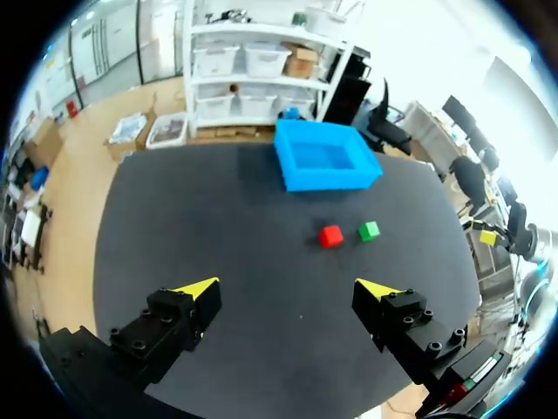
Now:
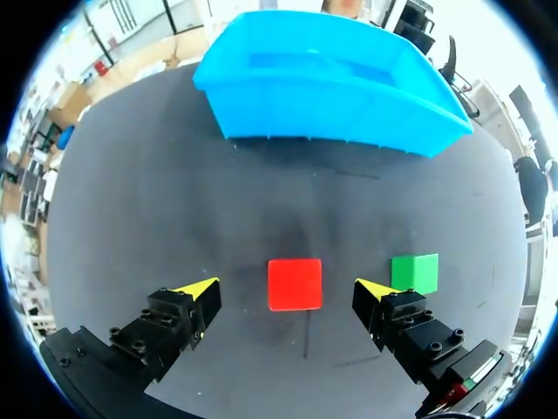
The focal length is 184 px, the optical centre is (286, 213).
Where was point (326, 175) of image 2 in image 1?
[327, 203]
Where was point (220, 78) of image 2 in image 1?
[301, 171]
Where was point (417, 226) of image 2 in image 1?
[365, 216]
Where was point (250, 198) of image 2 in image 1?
[305, 214]
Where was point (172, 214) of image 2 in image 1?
[274, 223]
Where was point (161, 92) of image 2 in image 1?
[230, 160]
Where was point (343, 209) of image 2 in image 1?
[336, 214]
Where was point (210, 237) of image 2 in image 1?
[295, 229]
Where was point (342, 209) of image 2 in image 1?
[336, 214]
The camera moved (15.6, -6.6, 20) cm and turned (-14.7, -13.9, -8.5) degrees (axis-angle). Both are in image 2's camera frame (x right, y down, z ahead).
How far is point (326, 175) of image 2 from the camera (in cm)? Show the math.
Same point in image 1: (327, 203)
Lens distortion: small
Without the rotation = (327, 203) rotated by (14.7, 13.9, 8.5) degrees = (386, 161)
Shift in x = 386 − 326 = 60 px
Pixels from centre = 386 − 286 = 100 px
Depth = (focal length × move right − pixels from centre × move ahead) ÷ shift = (184 × 15.6 − 100 × 20) ÷ 60 = (2870.4 − 2000) ÷ 60 = 870.4 ÷ 60 = 14.5 cm
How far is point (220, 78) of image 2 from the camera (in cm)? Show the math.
Same point in image 1: (301, 171)
Lens distortion: too large to triangulate
Estimated depth ≈ 8.0 cm
